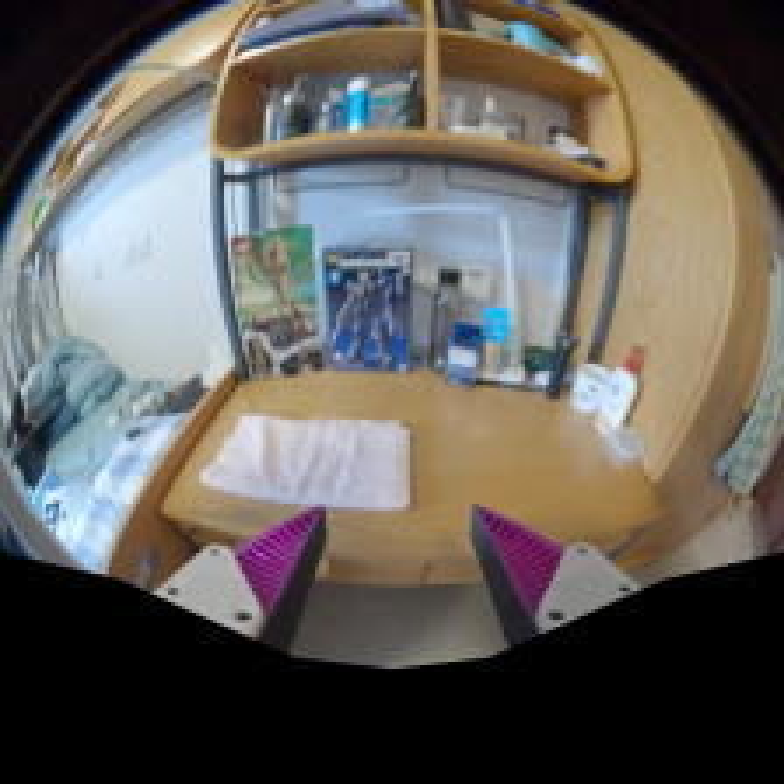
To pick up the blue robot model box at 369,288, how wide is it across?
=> roughly 18.2 cm
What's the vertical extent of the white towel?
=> roughly 1.8 cm
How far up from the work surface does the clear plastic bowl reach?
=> roughly 4.6 cm
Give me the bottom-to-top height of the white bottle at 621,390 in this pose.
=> roughly 18.5 cm
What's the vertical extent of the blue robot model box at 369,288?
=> roughly 29.4 cm
